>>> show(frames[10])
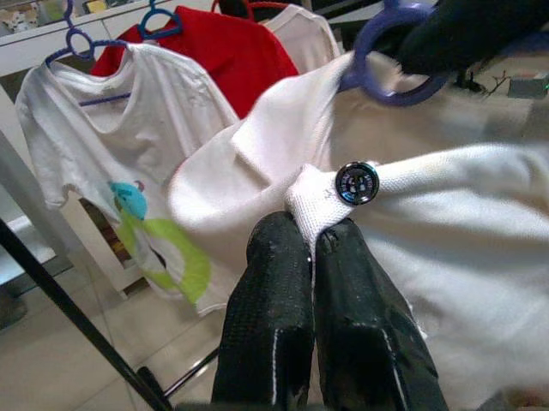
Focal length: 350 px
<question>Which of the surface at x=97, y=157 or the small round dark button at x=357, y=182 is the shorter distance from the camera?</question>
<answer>The small round dark button at x=357, y=182 is closer to the camera.</answer>
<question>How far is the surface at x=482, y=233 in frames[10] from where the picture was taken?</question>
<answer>3.8 in from the camera.</answer>
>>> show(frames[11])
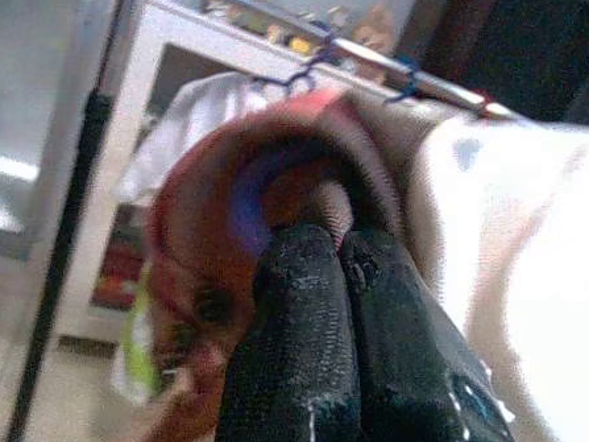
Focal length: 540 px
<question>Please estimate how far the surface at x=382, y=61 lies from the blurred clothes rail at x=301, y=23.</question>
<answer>Approximately 5.2 in.</answer>
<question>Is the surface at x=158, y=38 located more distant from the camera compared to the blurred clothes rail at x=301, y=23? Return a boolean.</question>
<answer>True</answer>
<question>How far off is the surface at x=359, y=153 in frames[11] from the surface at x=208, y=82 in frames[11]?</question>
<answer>Best guess: 27.2 in.</answer>
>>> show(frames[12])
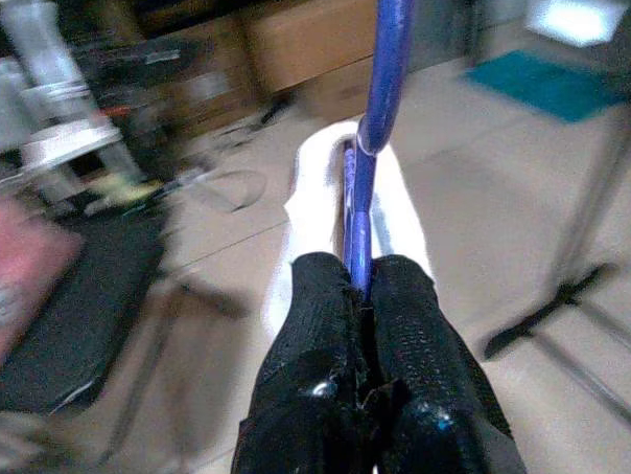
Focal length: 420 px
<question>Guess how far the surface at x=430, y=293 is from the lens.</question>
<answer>Approximately 3.2 in.</answer>
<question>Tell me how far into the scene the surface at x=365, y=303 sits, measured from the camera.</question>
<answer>Roughly 3.1 in.</answer>
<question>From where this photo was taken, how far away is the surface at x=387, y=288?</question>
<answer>It's roughly 3.2 in from the lens.</answer>
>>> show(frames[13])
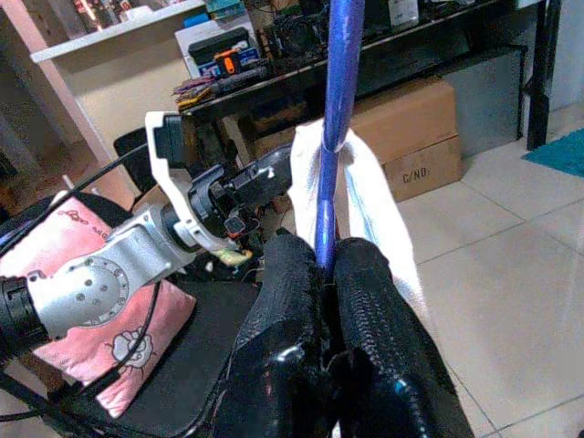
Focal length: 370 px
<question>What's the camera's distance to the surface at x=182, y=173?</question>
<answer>It's about 12.0 in away.</answer>
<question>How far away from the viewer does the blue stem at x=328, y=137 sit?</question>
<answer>I'd say 3.5 in.</answer>
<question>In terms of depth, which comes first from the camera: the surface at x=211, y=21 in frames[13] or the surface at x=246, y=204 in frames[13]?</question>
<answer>The surface at x=246, y=204 in frames[13], it seems.</answer>
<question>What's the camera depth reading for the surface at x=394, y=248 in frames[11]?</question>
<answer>Around 3.4 in.</answer>
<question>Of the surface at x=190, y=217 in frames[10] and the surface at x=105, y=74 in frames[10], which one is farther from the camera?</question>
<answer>The surface at x=105, y=74 in frames[10], I'd say.</answer>
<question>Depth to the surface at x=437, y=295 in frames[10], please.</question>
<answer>4.0 in.</answer>
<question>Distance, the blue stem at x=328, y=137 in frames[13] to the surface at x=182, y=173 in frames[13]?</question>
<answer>Roughly 9.5 in.</answer>
